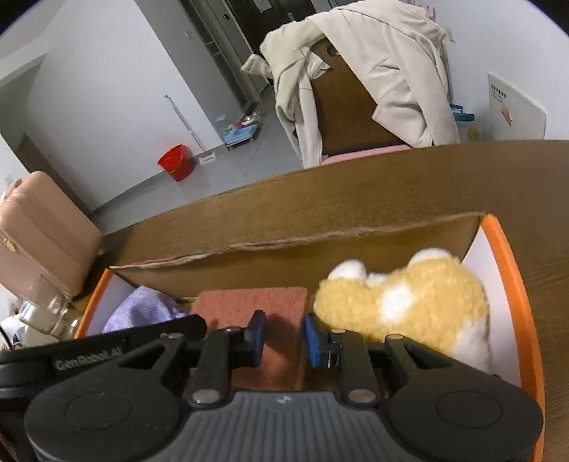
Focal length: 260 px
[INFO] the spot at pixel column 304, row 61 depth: 58.9 cm
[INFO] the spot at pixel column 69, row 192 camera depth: 295.1 cm
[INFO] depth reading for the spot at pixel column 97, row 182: 284.5 cm
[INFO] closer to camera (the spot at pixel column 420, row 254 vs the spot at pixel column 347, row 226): The spot at pixel column 420, row 254
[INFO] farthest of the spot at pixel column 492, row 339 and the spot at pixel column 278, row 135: The spot at pixel column 278, row 135
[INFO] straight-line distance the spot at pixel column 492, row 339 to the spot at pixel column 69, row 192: 458.2 cm
